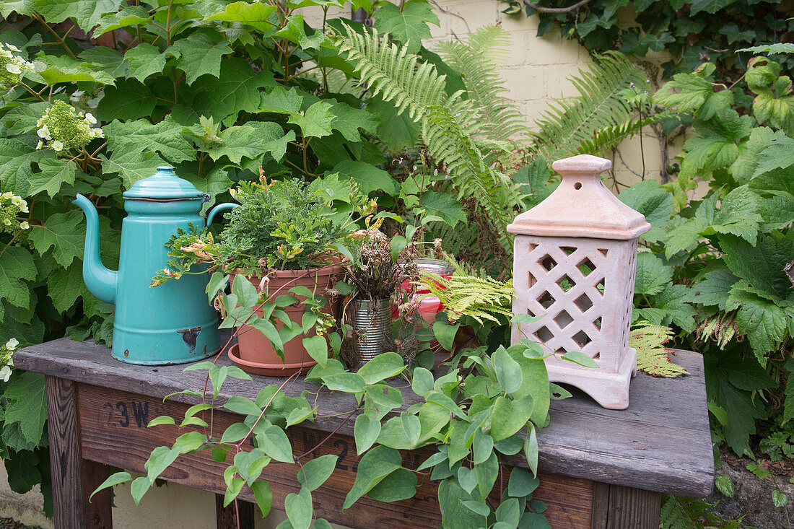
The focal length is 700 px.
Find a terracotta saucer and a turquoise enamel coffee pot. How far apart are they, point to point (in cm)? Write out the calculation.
Terracotta saucer: pixel (268, 367), depth: about 104.6 cm
Turquoise enamel coffee pot: pixel (140, 258), depth: about 109.5 cm
Difference in the image plane: about 26.5 cm
Depth difference = 109.5 - 104.6 = 4.9 cm
Straight-line distance = sqrt(difference in the image plane^2 + depth difference^2) = sqrt(26.5^2 + 4.9^2) = 26.9 cm
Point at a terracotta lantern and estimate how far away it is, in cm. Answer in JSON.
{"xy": [579, 278], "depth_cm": 95.7}
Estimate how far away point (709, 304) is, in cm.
146.3
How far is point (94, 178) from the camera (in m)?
1.316
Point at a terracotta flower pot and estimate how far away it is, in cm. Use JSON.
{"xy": [294, 348], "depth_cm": 104.3}
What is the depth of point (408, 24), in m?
1.538
